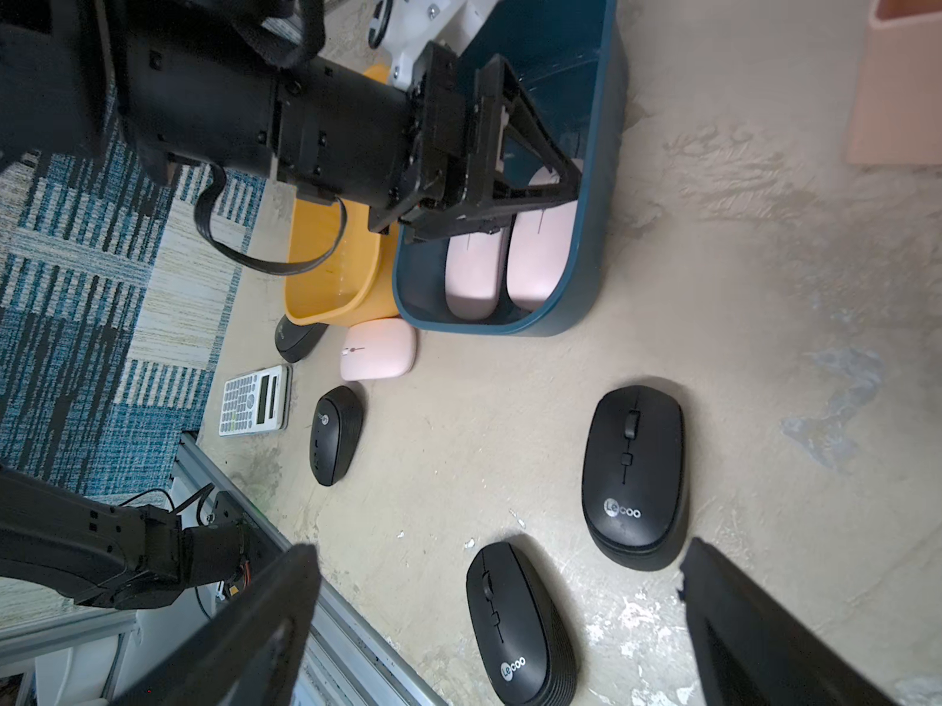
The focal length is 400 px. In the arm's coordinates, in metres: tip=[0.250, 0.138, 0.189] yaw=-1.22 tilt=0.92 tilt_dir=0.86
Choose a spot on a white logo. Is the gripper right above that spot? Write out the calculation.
White logo: pixel (613, 508)
Spot straight below the gripper: (649, 526)
Gap right in the image ≈ -0.018 m
Gap up in the image ≈ 0.008 m
Image right, in the arm's axes = (cos(yaw), sin(yaw)) = (cos(-1.22), sin(-1.22)) = (0.344, -0.939)
Image up, in the arm's axes = (-sin(yaw), cos(yaw)) = (0.939, 0.344)
Move = gap right × image right + gap up × image up = -0.018 × (0.344, -0.939) + 0.008 × (0.939, 0.344) = (0.001, 0.020) m
New position = tip + move = (0.250, 0.138) + (0.001, 0.020) = (0.251, 0.158) m
Distance to move = √(0.001² + 0.020²) = 0.02002 m
Lined up (within 0.02 m)? 0.02002 ≥ 0.02, so no
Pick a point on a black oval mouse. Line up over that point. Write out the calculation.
Black oval mouse: pixel (338, 418)
Spot straight below the gripper: (649, 526)
Gap right in the image ≈ -0.297 m
Gap up in the image ≈ 0.078 m
Image right, in the arm's axes = (cos(yaw), sin(yaw)) = (cos(-1.22), sin(-1.22)) = (0.344, -0.939)
Image up, in the arm's axes = (-sin(yaw), cos(yaw)) = (0.939, 0.344)
Move = gap right × image right + gap up × image up = -0.297 × (0.344, -0.939) + 0.078 × (0.939, 0.344) = (-0.029, 0.306) m
New position = tip + move = (0.250, 0.138) + (-0.029, 0.306) = (0.221, 0.444) m
Distance to move = √((-0.029)² + 0.306²) = 0.307 m
Lined up before the move (within 0.02 m)? 0.307 ≥ 0.02, so no
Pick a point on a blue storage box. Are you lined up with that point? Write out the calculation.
Blue storage box: pixel (558, 40)
Spot straight below the gripper: (649, 526)
Gap right in the image ≈ -0.033 m
Gap up in the image ≈ 0.341 m
Image right, in the arm's axes = (cos(yaw), sin(yaw)) = (cos(-1.22), sin(-1.22)) = (0.344, -0.939)
Image up, in the arm's axes = (-sin(yaw), cos(yaw)) = (0.939, 0.344)
Move = gap right × image right + gap up × image up = -0.033 × (0.344, -0.939) + 0.341 × (0.939, 0.344) = (0.309, 0.148) m
New position = tip + move = (0.250, 0.138) + (0.309, 0.148) = (0.559, 0.286) m
Distance to move = √(0.309² + 0.148²) = 0.343 m
Lined up (within 0.02 m)? 0.343 ≥ 0.02, so no
